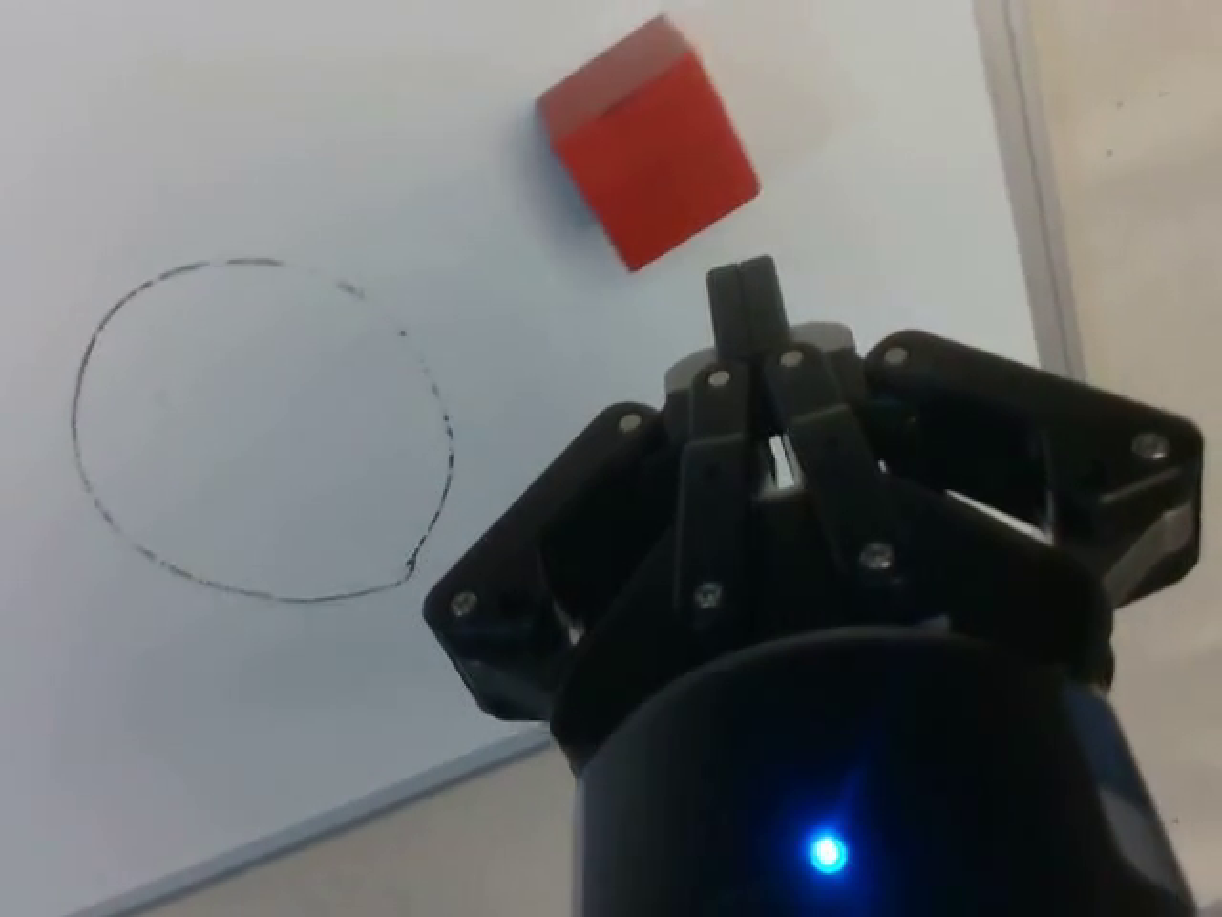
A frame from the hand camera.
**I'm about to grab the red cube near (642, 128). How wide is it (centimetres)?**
approx. 4.8 cm

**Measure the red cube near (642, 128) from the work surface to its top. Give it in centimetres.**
approx. 5.2 cm

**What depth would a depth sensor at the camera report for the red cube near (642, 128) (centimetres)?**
approx. 34.1 cm

